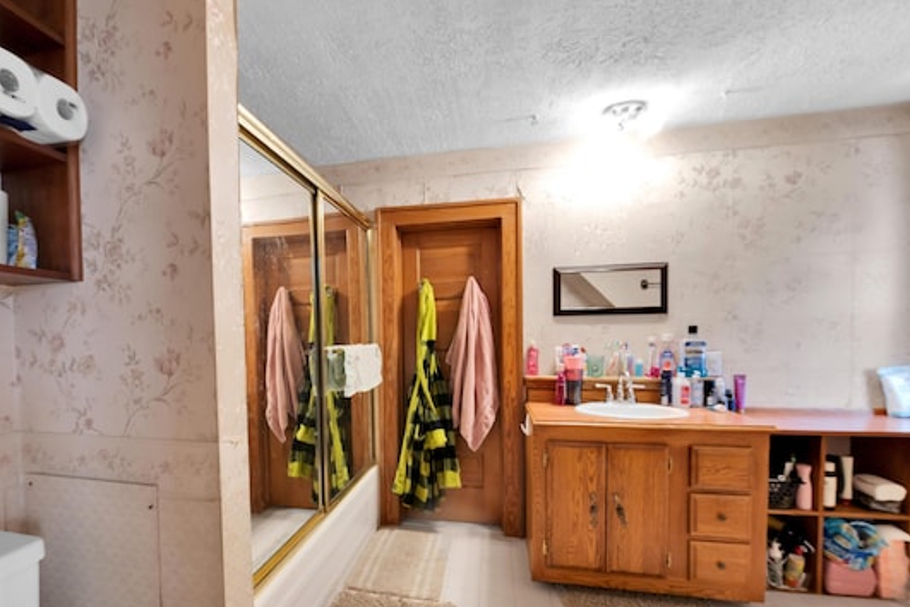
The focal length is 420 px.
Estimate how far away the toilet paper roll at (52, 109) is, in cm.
84.6
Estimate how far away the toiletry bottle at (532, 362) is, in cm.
238.9
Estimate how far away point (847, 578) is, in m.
1.84
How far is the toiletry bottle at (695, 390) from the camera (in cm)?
213.1
